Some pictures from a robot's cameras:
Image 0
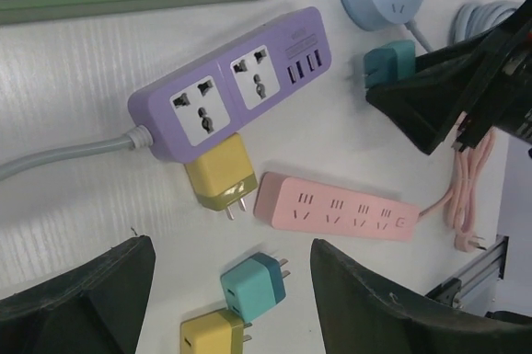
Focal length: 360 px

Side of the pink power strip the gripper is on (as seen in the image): left
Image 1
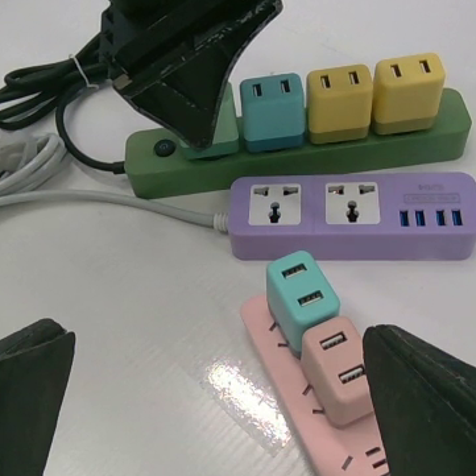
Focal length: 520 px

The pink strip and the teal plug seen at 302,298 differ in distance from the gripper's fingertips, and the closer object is the teal plug.
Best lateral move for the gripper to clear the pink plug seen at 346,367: left.
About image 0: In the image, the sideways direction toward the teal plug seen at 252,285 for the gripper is right.
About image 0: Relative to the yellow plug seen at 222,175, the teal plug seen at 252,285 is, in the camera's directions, 2.2 centimeters right, 8.5 centimeters down and 3.8 centimeters forward.
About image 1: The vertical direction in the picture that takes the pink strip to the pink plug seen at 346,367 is up.
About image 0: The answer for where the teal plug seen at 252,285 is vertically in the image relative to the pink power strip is down.
